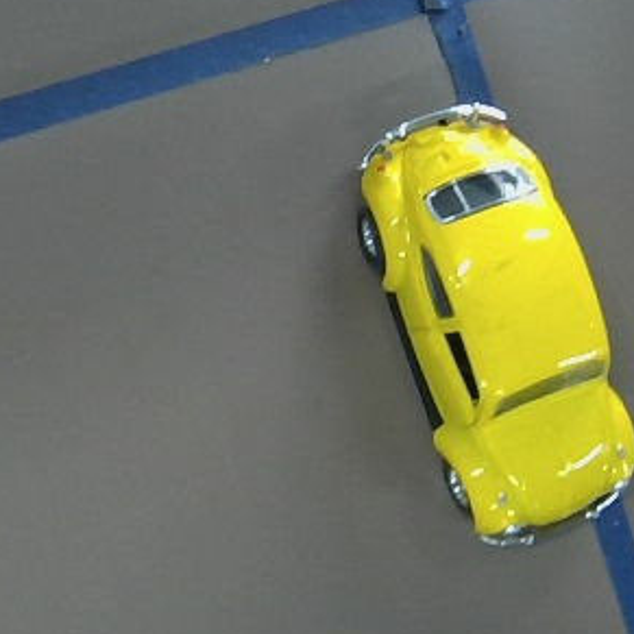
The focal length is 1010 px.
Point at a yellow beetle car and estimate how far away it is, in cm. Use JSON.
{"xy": [467, 236], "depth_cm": 23.7}
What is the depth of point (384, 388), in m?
0.271
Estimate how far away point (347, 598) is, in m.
0.269
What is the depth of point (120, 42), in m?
0.262
